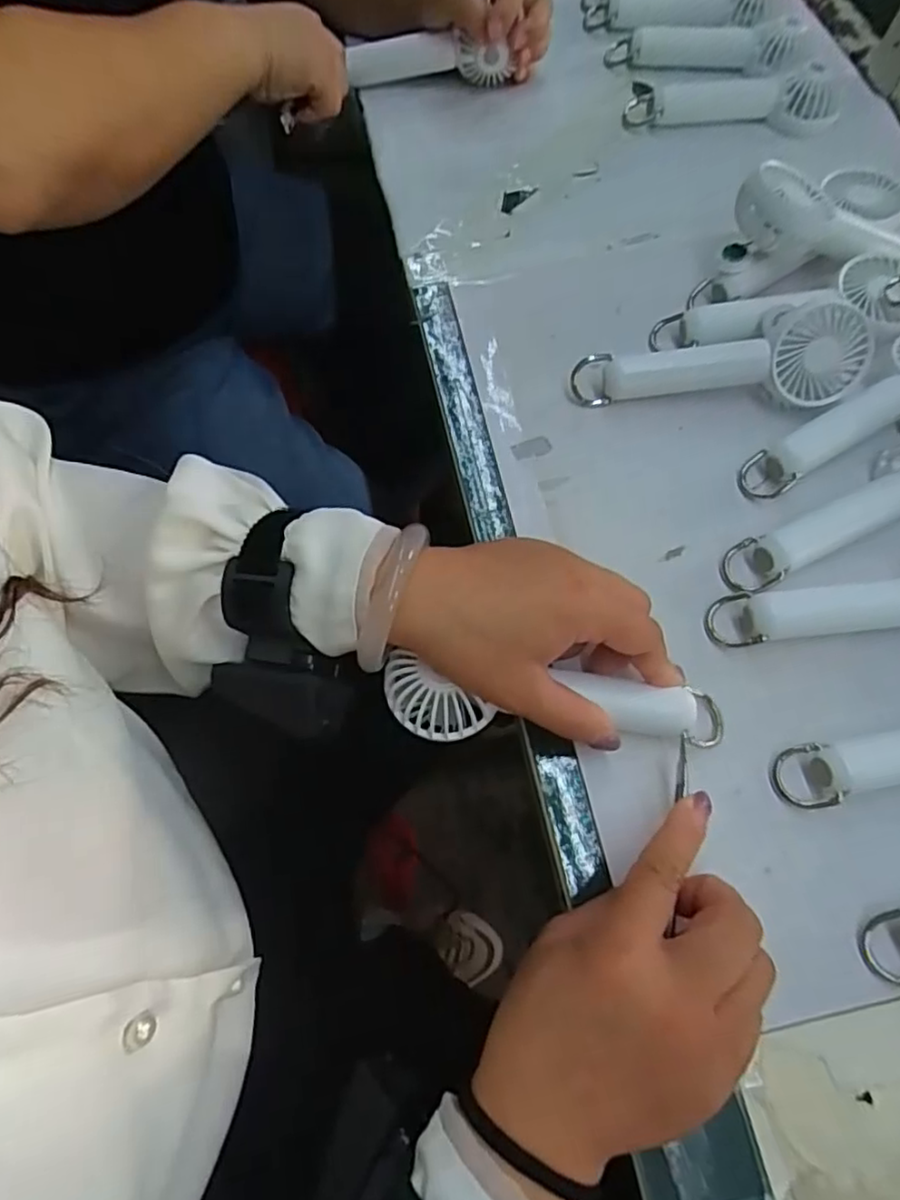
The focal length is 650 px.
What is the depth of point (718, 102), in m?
0.49
